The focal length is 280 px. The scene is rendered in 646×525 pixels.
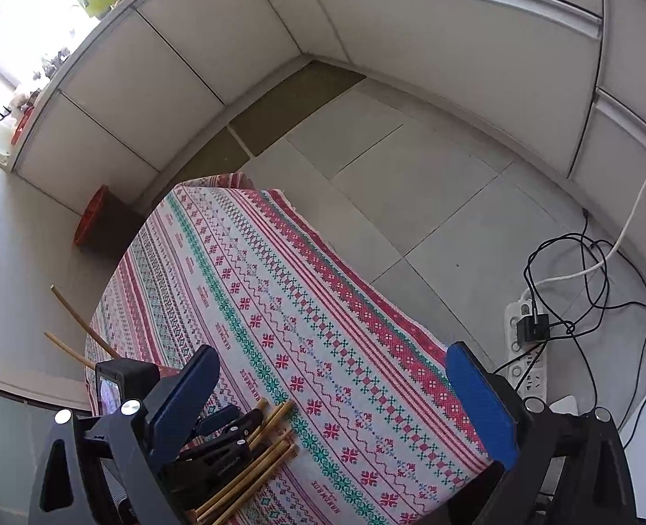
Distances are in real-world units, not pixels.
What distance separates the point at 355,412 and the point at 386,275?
345 millimetres

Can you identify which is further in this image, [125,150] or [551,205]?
[125,150]

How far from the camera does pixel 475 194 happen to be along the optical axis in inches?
20.25

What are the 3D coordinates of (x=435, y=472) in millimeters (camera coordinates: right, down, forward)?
(90, 170, 168)

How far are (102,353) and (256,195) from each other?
48.2cm

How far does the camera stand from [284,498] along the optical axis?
206 millimetres

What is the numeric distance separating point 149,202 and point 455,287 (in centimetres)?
127.8

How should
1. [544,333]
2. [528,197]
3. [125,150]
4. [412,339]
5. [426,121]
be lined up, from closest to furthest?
[412,339] < [544,333] < [528,197] < [426,121] < [125,150]

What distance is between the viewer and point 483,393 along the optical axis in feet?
0.239

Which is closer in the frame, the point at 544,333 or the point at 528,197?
the point at 544,333

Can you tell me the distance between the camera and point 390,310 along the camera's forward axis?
10.62 inches

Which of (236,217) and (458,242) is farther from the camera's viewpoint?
(458,242)

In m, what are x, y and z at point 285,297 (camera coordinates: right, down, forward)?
(-0.040, 0.036, 0.296)

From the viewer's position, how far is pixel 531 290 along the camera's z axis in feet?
1.047

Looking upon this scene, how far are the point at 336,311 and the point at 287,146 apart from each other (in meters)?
0.712

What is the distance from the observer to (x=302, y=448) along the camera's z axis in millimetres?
224

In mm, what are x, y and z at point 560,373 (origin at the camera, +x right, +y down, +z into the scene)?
(391, 182, 312)

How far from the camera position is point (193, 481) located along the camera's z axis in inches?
5.11

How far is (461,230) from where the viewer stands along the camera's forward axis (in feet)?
1.638

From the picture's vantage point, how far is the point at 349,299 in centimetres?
27.0

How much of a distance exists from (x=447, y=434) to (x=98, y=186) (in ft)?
4.487

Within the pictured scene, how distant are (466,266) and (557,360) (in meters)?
0.248

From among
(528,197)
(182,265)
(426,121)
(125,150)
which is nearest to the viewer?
(182,265)
